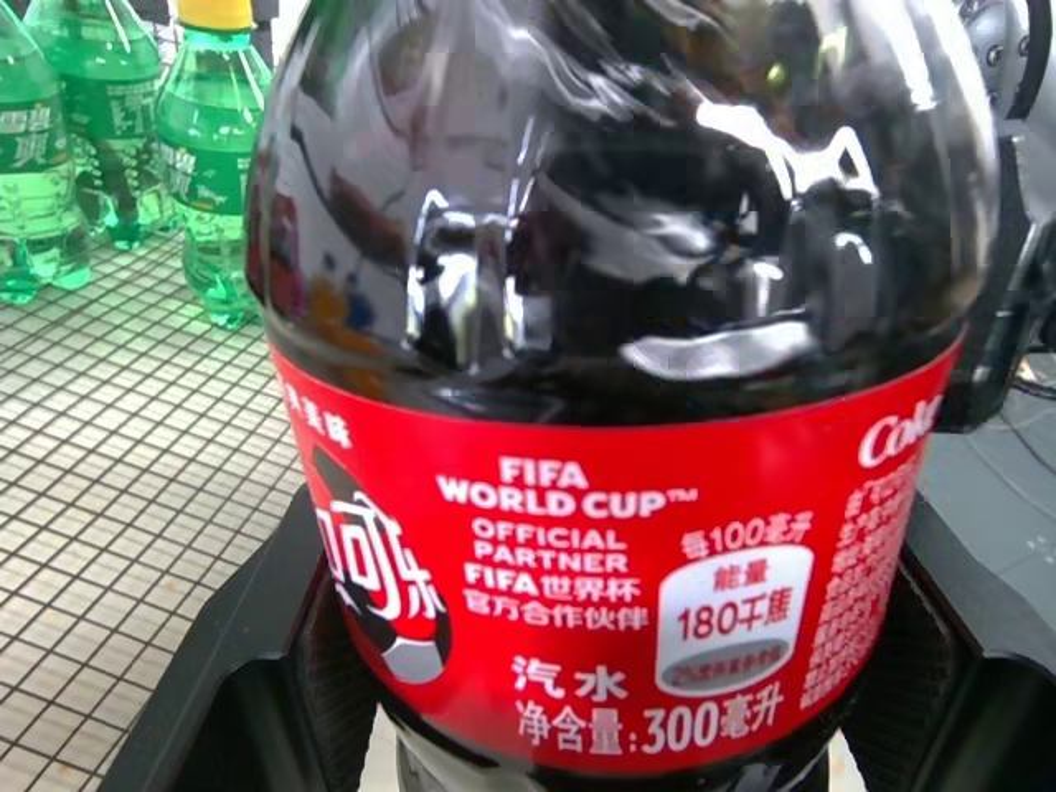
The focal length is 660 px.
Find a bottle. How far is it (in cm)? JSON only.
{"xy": [639, 515], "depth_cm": 5.0}
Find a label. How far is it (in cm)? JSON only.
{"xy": [644, 598], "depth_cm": 5.3}
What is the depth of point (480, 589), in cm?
5.4
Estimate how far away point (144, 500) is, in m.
0.264
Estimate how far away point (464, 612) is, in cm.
5.6
